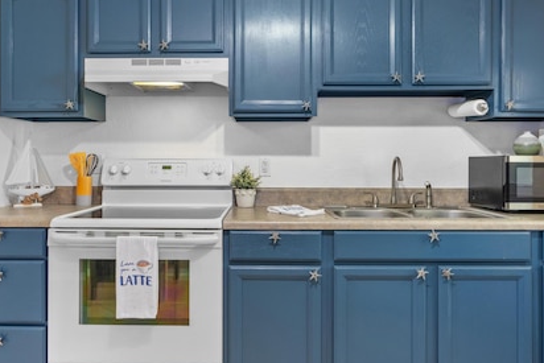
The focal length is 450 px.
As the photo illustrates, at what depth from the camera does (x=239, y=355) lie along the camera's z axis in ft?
6.76

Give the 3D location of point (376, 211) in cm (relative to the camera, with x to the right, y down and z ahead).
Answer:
(59, 17, 259)

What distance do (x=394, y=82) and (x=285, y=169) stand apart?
0.80 m

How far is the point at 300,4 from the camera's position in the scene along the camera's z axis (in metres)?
2.36

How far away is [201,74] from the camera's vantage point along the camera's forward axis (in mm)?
2298

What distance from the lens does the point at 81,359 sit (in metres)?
2.01

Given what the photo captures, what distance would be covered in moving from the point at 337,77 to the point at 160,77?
92cm

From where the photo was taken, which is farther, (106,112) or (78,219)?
(106,112)

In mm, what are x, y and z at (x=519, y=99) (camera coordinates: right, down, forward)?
(1293, -432, 2418)

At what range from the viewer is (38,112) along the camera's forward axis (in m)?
2.36

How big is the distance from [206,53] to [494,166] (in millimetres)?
1631

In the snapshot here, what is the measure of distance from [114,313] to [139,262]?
283mm

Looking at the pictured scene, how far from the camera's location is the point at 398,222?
206 cm

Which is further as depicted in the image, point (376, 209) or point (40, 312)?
point (376, 209)

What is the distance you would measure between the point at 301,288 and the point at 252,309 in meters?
0.24

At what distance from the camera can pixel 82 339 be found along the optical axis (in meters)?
2.01

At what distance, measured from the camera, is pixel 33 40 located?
2334 mm

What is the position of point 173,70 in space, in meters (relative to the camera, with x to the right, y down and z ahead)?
(-0.51, -0.57, 2.27)

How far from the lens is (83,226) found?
1.99m

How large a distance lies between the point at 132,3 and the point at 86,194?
43.7 inches

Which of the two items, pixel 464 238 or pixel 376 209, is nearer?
pixel 464 238
